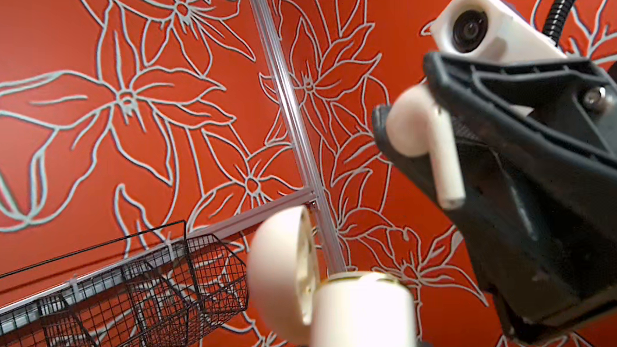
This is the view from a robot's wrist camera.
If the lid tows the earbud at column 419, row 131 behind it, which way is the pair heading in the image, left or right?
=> Left.
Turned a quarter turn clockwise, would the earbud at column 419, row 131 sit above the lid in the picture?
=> No.
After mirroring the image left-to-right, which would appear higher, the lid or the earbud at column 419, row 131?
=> The earbud.
